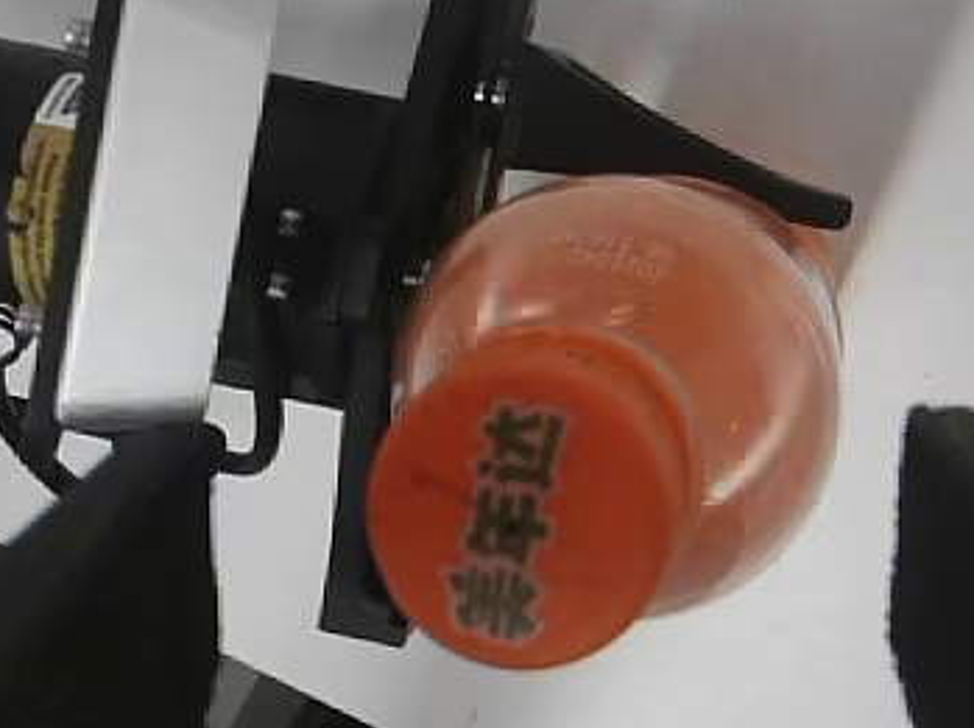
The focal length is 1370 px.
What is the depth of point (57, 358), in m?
0.205
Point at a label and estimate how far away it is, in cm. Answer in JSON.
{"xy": [37, 199], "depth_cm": 27.0}
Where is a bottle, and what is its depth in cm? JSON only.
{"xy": [607, 447], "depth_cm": 12.6}
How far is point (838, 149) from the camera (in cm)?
35.2
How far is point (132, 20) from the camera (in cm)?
20.0
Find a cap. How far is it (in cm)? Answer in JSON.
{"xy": [531, 483], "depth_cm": 12.6}
